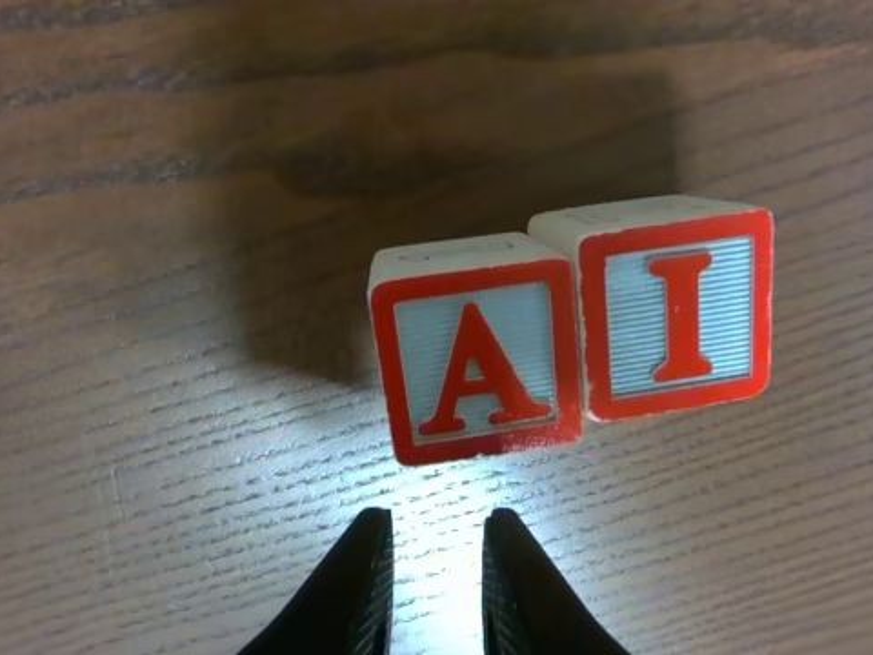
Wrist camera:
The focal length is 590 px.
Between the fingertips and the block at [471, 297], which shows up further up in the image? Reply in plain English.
In the image, the block at [471, 297] appears further up.

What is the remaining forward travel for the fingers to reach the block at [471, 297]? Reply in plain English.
About 0.6 cm.

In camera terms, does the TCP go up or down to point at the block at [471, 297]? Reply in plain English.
Up.

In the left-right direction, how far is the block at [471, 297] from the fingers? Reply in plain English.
About 0.6 cm right, I think.

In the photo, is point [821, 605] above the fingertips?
No.

